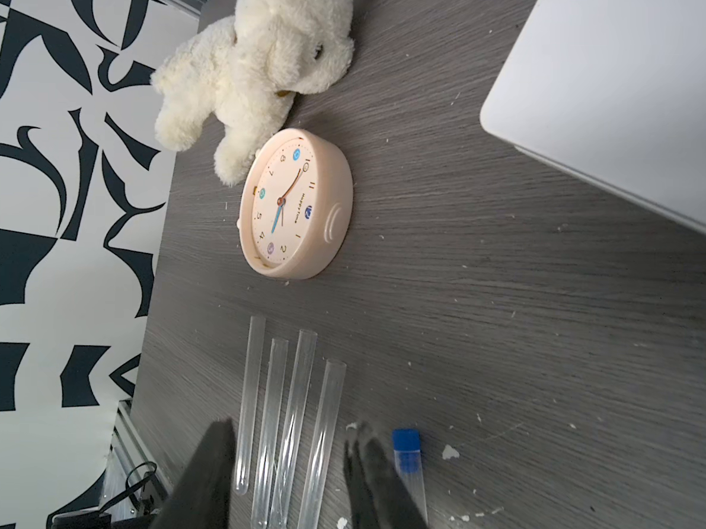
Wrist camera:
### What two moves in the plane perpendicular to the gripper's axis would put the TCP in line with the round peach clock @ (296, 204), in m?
left 0.01, down 0.05

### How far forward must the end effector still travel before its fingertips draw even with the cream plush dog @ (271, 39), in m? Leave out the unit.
0.26

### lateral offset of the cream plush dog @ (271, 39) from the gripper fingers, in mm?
left 27

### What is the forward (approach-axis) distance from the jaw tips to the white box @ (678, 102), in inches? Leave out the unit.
3

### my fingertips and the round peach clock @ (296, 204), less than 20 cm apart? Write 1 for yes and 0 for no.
0

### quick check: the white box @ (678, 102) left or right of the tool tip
right

